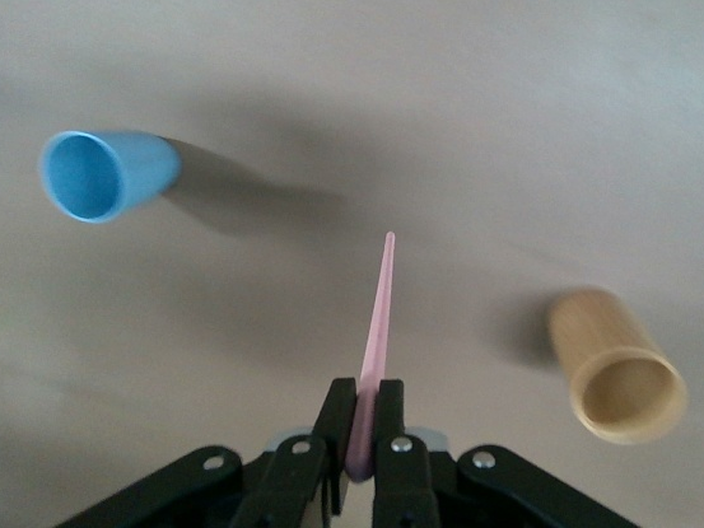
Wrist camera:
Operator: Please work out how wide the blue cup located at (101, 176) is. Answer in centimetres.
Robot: 7.5 cm
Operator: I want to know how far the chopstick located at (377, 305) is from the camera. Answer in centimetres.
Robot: 20.9 cm
